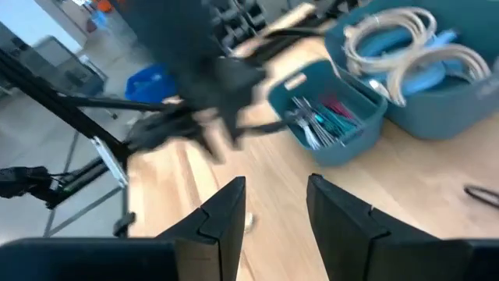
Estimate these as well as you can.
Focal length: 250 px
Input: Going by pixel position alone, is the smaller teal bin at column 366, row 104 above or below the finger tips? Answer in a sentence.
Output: In the image, the smaller teal bin at column 366, row 104 is above the finger tips.
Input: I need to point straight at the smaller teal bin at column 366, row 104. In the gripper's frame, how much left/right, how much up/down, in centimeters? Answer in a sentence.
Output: Shift 18.9 cm to the right and 3.6 cm down.
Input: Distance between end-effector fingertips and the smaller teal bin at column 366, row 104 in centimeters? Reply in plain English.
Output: Distance from the fingertips to the smaller teal bin at column 366, row 104: 38.5 cm.
